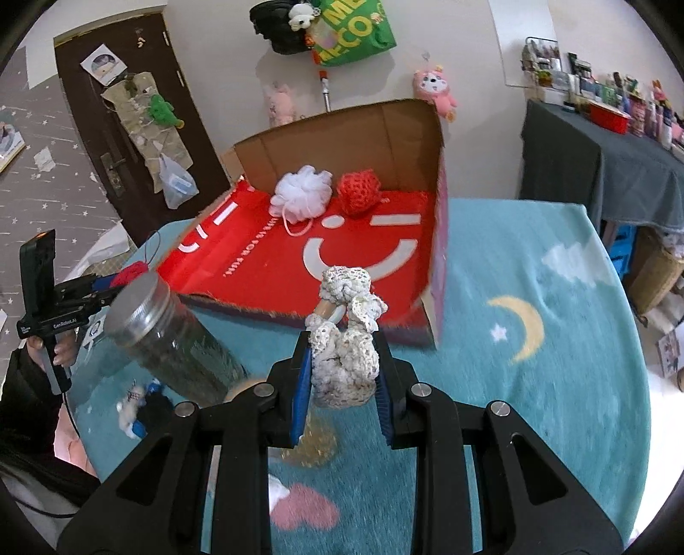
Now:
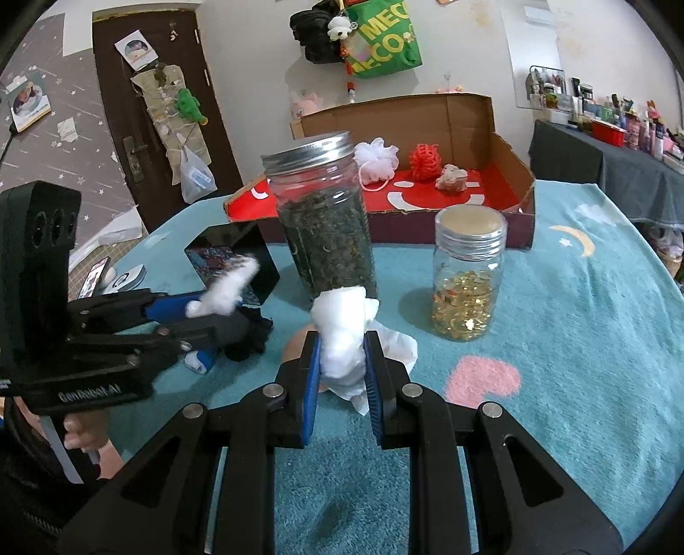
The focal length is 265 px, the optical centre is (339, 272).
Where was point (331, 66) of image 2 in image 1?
[299, 55]
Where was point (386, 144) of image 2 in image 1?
[317, 171]
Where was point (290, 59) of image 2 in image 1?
[258, 52]
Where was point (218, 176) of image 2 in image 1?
[199, 178]
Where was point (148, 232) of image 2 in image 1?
[135, 244]
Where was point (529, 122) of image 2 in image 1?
[520, 102]
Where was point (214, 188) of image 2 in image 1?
[195, 192]
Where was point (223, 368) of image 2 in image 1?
hidden
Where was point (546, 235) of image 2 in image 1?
[473, 320]
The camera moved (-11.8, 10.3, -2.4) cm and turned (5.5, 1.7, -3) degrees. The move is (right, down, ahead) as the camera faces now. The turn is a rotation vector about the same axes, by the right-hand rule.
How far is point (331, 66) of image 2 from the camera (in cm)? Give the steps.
Same point in image 1: (299, 55)
Lens distortion: too large to triangulate
Estimated depth ≈ 105.0 cm
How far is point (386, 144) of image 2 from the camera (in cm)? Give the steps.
Same point in image 1: (317, 171)
Lens distortion: too large to triangulate
Estimated depth ≈ 42.9 cm
